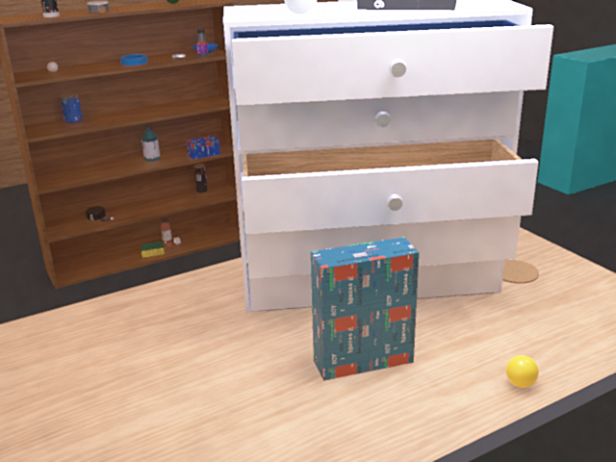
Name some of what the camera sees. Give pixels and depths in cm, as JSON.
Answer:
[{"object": "coaster", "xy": [519, 271], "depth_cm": 148.9}]

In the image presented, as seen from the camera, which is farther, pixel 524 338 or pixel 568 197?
pixel 568 197

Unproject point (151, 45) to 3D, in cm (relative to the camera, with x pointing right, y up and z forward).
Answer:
(-67.5, 79.9, 298.0)

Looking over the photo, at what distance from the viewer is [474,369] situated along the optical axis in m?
1.194

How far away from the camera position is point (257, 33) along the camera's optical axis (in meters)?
1.219

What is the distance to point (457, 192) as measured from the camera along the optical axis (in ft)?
3.863

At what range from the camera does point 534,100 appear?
4455mm

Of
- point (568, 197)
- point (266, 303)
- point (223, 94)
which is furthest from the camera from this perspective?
point (568, 197)

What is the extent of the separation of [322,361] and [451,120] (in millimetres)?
483

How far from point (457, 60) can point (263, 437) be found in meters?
0.659

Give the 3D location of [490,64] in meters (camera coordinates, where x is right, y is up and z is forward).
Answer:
(0.289, 0.263, 1.095)

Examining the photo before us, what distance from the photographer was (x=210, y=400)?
1136 mm

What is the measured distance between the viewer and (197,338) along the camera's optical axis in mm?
1301

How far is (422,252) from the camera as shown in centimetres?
127.1

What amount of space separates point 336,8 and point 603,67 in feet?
8.860

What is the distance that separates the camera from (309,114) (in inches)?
47.44

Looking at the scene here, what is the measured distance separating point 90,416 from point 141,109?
6.970ft

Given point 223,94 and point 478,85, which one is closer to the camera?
point 478,85
